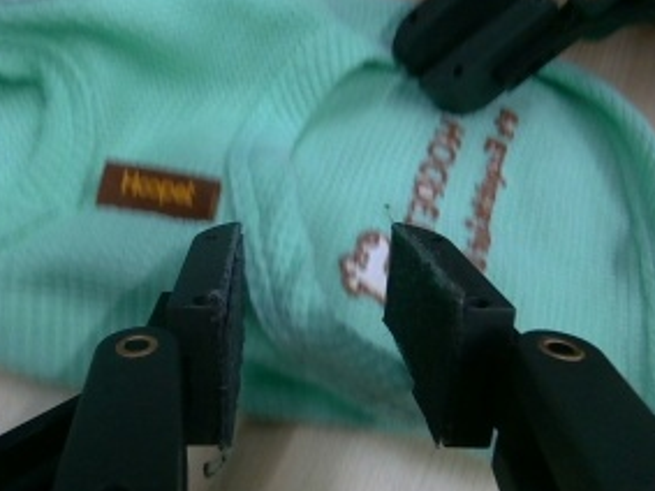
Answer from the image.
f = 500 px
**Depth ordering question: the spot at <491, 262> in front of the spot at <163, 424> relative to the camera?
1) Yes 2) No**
2

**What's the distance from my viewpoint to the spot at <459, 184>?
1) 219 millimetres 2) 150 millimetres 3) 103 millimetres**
2

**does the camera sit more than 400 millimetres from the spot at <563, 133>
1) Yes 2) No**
2

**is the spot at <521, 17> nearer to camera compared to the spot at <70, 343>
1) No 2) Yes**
1

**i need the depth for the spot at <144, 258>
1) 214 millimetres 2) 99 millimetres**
2

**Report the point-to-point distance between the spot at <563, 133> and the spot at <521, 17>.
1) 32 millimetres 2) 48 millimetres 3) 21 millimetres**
2

